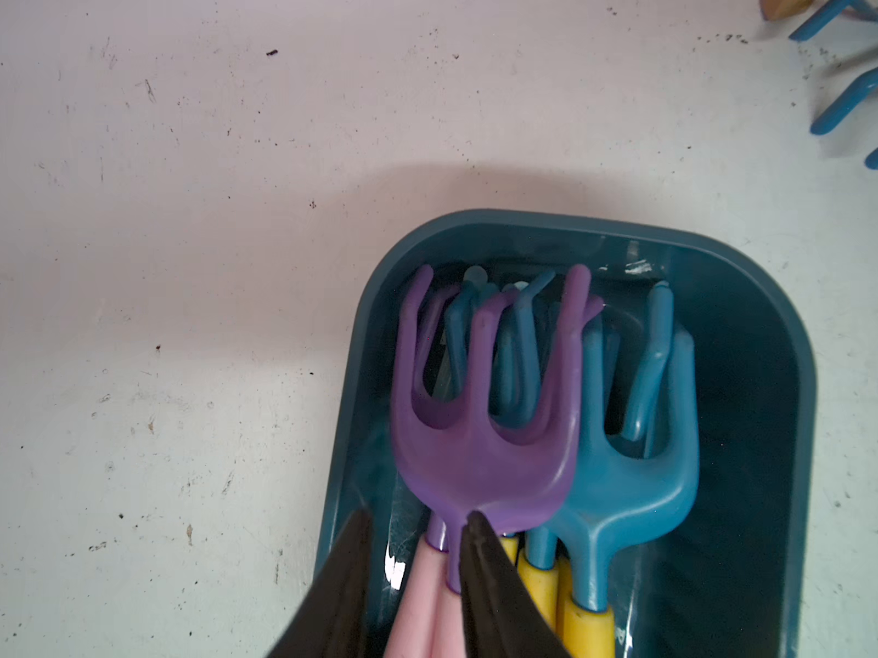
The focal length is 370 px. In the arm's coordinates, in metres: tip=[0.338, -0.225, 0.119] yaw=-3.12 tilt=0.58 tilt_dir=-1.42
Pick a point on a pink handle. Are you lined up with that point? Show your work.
Pink handle: at (413, 624)
Where the gripper would land: (424, 476)
Gap right in the image ≈ -0.005 m
Gap up in the image ≈ -0.058 m
Image right, in the arm's axes = (cos(yaw), sin(yaw)) = (cos(-3.12), sin(-3.12)) = (-1.000, -0.022)
Image up, in the arm's axes = (-sin(yaw), cos(yaw)) = (0.022, -1.000)
Move = gap right × image right + gap up × image up = -0.005 × (-1.000, -0.022) + (-0.058) × (0.022, -1.000) = (0.004, 0.058) m
Target = tip + move = (0.338, -0.225) + (0.004, 0.058) = (0.342, -0.167) m
Distance to move = √(0.004² + 0.058²) = 0.058 m
Lined up (within 0.02 m)? 0.058 ≥ 0.02, so no
